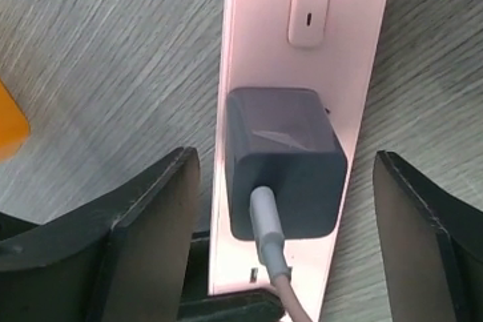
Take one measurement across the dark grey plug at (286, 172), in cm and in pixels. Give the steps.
Physical size: about 4.0 cm
Edges: (286, 89), (286, 238)
Apparent size = 238 - 89 = 149 px
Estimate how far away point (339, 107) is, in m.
0.156
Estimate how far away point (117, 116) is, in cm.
25.8
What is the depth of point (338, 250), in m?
0.213
